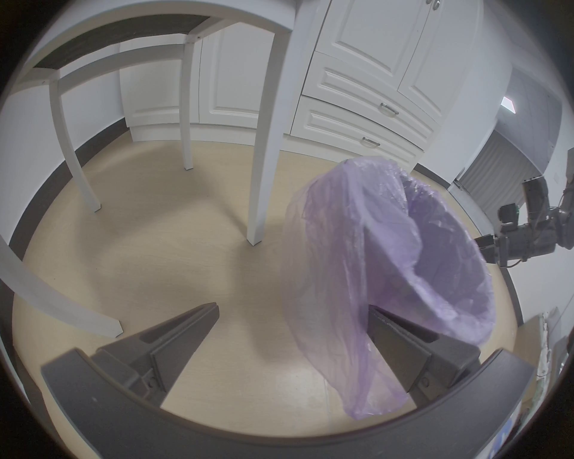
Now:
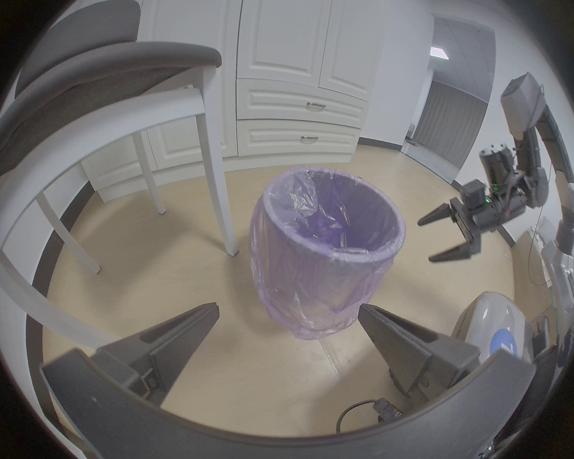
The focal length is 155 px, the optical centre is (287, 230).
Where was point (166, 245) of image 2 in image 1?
[178, 205]
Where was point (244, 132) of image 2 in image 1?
[305, 111]
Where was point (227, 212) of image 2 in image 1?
[267, 187]
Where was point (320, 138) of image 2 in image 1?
[381, 146]
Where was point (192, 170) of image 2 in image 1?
[235, 135]
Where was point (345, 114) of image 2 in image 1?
[414, 129]
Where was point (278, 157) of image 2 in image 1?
[331, 151]
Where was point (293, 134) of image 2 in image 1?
[355, 131]
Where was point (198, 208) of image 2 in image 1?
[228, 175]
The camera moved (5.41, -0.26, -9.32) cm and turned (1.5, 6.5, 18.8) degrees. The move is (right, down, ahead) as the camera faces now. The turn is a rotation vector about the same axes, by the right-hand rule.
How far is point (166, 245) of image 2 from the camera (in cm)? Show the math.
Same point in image 1: (178, 205)
Lens distortion: too large to triangulate
Depth ~ 41.1 cm
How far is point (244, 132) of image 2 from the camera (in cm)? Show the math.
Same point in image 1: (305, 111)
Lens distortion: too large to triangulate
Depth ~ 64.5 cm
